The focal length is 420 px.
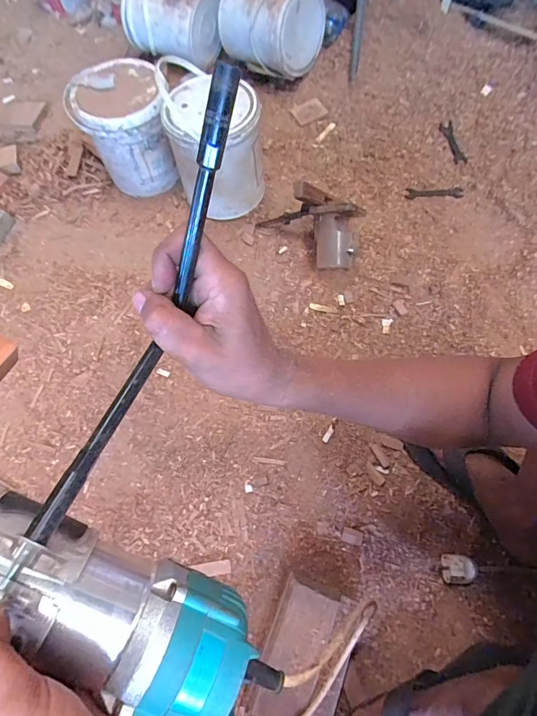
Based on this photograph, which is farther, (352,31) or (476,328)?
(352,31)

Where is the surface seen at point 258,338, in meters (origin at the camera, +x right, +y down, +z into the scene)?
(-0.006, -0.012, 0.267)

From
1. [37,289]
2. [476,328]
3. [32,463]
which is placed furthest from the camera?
[37,289]

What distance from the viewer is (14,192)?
999mm

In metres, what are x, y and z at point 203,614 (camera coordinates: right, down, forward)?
(-0.034, 0.134, 0.218)

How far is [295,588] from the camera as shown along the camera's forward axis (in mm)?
569

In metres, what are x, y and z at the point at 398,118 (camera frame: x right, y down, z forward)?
(0.336, -0.618, 1.079)

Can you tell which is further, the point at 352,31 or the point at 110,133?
the point at 352,31

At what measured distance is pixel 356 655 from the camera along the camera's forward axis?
1.896 feet

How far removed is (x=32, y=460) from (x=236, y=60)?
1.187m

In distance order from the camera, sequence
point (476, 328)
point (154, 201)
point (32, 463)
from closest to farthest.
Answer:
point (32, 463), point (476, 328), point (154, 201)

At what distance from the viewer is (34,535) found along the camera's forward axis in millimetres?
193

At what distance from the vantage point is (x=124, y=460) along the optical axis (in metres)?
0.714

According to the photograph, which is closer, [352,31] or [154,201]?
[154,201]

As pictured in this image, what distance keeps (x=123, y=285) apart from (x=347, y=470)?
1.892 ft

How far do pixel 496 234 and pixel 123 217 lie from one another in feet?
2.779

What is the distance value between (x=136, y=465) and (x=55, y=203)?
683 millimetres

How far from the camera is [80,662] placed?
0.657 feet

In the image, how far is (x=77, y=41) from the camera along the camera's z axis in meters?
1.377

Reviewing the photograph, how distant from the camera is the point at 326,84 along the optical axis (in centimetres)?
115.0

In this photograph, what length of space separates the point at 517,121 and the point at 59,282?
47.27 inches

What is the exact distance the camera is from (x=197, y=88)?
0.796 metres

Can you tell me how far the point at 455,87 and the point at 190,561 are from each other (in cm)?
130.9
